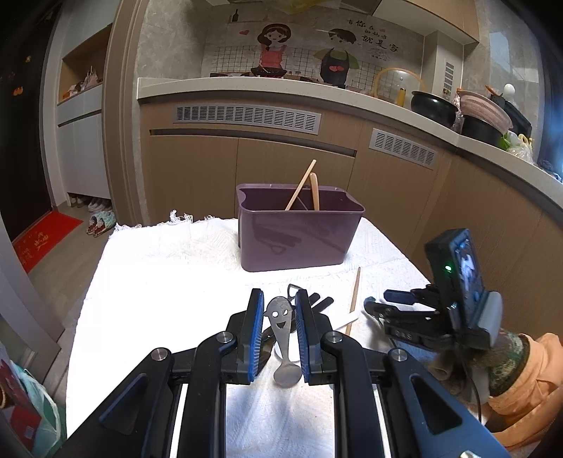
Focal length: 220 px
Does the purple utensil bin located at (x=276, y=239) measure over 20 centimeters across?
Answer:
no
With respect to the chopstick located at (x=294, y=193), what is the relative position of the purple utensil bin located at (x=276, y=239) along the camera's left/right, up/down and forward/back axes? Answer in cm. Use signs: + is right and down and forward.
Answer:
(-2.8, +7.5, -4.8)
